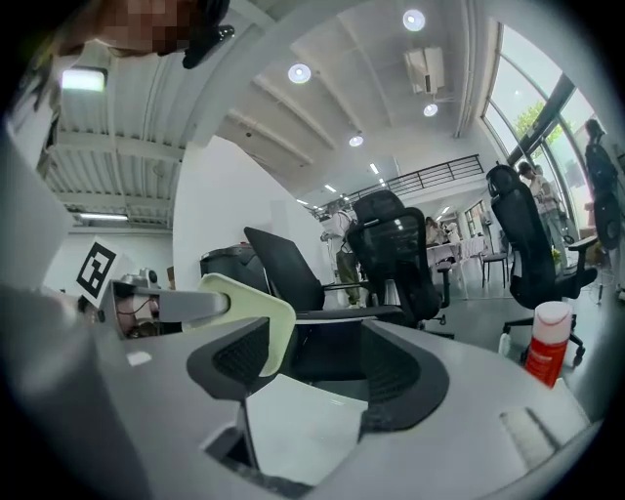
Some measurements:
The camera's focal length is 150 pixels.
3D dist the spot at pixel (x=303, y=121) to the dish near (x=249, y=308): 20.8ft
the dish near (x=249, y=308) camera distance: 0.5ft
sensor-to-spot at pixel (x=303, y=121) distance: 14.5ft
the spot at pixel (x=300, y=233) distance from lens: 11.9ft
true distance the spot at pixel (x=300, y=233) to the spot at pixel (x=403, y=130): 18.4ft
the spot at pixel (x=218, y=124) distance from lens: 3.5ft
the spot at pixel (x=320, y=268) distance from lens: 13.2ft
